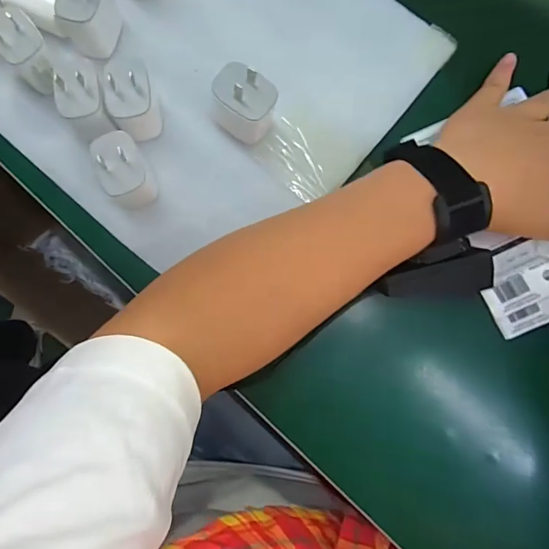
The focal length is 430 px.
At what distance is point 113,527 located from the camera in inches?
6.65

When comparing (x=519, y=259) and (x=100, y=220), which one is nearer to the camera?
(x=100, y=220)

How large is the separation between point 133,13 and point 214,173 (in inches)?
5.57

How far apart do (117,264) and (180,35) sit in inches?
7.20

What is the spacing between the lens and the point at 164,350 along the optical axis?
222 mm

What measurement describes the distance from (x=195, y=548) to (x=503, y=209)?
26.5cm

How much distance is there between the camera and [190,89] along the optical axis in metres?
0.302

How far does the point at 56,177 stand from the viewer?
0.952 feet

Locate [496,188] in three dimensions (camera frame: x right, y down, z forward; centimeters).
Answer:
(14.0, -5.7, 28.8)

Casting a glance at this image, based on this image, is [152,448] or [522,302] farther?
[522,302]

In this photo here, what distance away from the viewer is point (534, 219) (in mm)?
295

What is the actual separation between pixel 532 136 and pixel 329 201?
0.489ft

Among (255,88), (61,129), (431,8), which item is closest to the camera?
(255,88)

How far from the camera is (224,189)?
0.996 feet

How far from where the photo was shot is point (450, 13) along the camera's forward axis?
14.62 inches

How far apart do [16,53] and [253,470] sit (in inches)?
15.98

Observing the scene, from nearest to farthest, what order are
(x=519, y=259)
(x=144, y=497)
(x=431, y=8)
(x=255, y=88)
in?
(x=144, y=497) → (x=255, y=88) → (x=519, y=259) → (x=431, y=8)

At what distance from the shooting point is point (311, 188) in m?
0.311

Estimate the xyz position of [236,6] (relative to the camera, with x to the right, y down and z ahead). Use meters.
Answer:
(-0.029, -0.209, 0.307)

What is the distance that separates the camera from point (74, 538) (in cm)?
15.6

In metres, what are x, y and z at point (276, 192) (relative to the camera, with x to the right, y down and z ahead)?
(0.000, -0.061, 0.309)

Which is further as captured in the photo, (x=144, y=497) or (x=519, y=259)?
(x=519, y=259)
